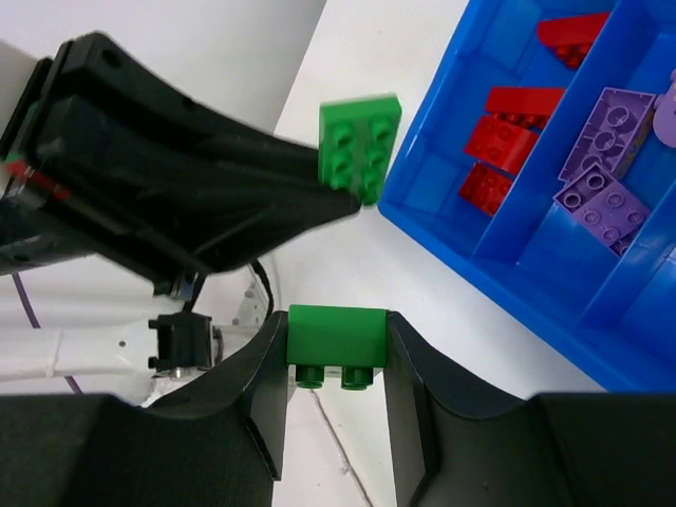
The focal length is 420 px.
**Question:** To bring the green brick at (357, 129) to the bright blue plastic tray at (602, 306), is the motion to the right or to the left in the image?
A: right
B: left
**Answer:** A: right

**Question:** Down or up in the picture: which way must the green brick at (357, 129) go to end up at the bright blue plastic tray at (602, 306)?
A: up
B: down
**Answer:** B: down

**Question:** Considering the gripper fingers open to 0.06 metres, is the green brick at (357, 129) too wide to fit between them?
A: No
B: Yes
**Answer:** A: No

